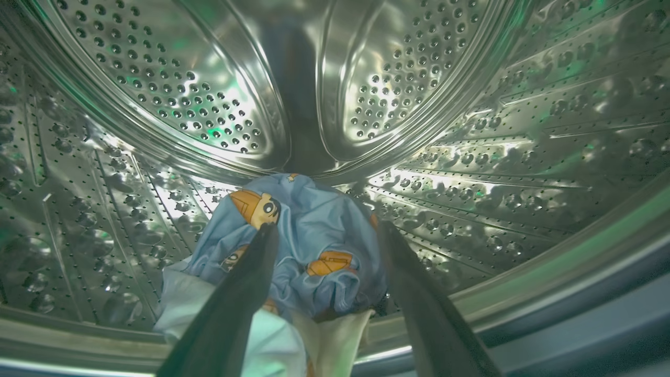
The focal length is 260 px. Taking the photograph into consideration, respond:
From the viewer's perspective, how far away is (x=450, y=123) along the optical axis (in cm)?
31.9

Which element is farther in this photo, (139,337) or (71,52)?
(71,52)

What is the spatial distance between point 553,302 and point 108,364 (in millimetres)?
221

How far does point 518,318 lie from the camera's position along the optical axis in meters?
0.129

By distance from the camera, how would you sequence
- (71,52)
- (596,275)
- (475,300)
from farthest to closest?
(71,52), (475,300), (596,275)

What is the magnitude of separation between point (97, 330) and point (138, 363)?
3.0 cm

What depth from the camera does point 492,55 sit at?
0.892 ft

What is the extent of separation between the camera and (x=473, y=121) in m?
0.290

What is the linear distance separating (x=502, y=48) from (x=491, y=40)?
16 millimetres

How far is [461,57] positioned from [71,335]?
0.402m

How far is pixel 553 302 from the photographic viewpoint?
0.119 m

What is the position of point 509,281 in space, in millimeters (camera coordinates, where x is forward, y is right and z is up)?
(144, 100, -47)

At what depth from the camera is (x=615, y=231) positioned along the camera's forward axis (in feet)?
0.358

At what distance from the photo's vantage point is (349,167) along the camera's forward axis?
14.80 inches

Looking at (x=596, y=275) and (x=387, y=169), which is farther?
(x=387, y=169)

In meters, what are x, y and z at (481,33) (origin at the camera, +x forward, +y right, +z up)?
(0.271, 0.161, 0.181)

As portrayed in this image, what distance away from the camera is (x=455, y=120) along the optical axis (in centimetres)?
31.4

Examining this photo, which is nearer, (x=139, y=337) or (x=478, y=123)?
(x=139, y=337)

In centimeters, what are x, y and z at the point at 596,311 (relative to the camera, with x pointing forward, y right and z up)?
(10.5, 11.5, -4.9)

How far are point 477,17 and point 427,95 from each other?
0.297 feet

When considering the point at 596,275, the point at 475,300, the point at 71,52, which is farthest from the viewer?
the point at 71,52

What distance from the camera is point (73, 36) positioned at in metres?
0.242

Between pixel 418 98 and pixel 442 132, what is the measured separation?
5.3cm
